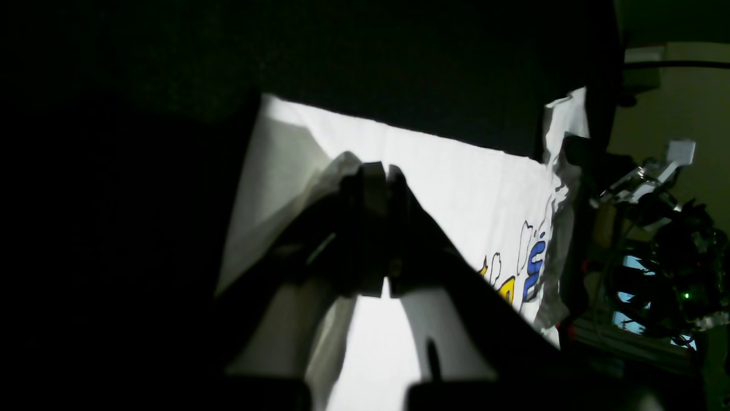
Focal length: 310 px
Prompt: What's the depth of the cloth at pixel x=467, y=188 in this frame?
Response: Approximately 23.5 centimetres.

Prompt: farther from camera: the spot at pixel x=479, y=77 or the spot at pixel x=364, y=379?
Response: The spot at pixel x=479, y=77 is the more distant one.

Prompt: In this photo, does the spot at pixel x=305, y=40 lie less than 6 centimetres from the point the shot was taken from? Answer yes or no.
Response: No

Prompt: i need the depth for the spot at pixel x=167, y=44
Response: It's roughly 8.4 centimetres from the lens.

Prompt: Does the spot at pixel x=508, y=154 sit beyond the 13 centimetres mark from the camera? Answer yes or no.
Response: Yes

